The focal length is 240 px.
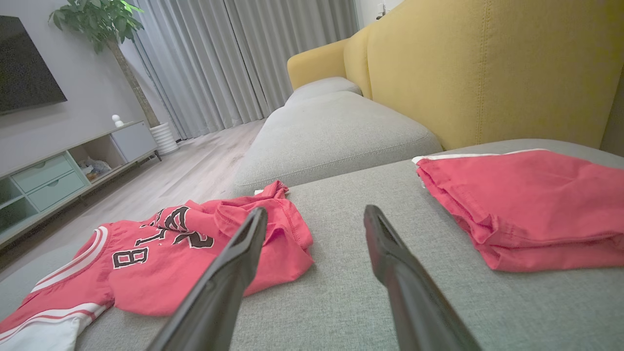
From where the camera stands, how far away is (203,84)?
3431 millimetres

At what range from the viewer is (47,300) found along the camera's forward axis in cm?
28.3

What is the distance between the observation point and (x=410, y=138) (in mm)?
577

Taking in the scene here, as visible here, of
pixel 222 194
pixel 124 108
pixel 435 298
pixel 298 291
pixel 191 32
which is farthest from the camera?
pixel 191 32

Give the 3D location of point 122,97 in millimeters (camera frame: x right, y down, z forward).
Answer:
(-2289, -1185, 2827)

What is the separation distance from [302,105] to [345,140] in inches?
27.16

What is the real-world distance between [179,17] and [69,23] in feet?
4.047

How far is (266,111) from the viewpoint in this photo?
3587mm

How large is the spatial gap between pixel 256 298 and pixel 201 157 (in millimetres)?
2556

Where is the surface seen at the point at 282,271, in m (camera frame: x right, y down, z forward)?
(-0.026, 0.069, 0.215)

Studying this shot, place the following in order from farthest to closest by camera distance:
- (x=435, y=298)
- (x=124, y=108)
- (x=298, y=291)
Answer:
(x=124, y=108) > (x=298, y=291) > (x=435, y=298)

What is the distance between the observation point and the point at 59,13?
6.999ft

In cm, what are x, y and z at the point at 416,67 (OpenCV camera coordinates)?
(30.4, -37.2, 68.8)

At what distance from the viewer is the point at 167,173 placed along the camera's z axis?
224.4 centimetres

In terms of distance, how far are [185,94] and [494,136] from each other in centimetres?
399.2

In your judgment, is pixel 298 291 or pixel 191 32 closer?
pixel 298 291

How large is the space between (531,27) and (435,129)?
0.915 ft

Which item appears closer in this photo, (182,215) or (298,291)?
(298,291)

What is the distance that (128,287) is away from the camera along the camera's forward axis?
0.783 feet

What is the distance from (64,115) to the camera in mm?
2117

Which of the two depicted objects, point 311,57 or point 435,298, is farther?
point 311,57

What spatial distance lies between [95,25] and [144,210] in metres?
2.267

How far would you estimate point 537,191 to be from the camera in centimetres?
19.6
